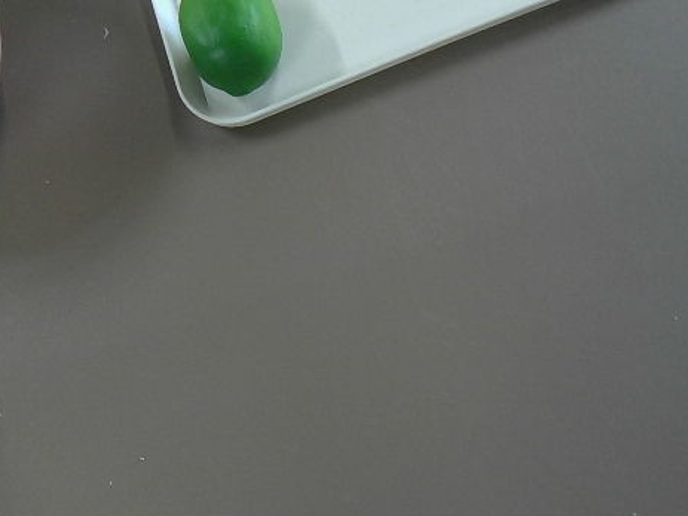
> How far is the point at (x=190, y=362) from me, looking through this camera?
0.375 m
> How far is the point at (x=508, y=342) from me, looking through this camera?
0.347 m
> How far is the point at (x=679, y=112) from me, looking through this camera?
0.356 m
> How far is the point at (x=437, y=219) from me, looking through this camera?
0.367 m
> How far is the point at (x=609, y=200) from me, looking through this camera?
0.353 m
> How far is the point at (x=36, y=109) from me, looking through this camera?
0.424 m
